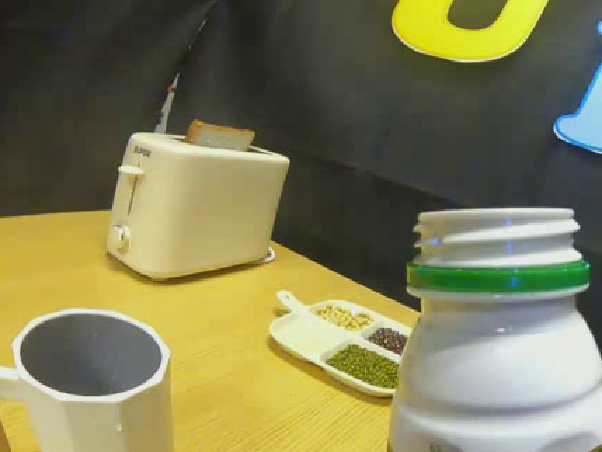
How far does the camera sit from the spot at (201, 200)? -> It's roughly 50.3 cm from the lens.
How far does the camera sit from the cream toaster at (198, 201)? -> It's roughly 50.2 cm from the lens.
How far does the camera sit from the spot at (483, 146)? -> It's roughly 64.6 cm from the lens.
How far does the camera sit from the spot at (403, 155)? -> It's roughly 71.3 cm from the lens.
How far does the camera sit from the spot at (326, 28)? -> It's roughly 80.2 cm from the lens.
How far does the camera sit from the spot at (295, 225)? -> It's roughly 81.6 cm from the lens.
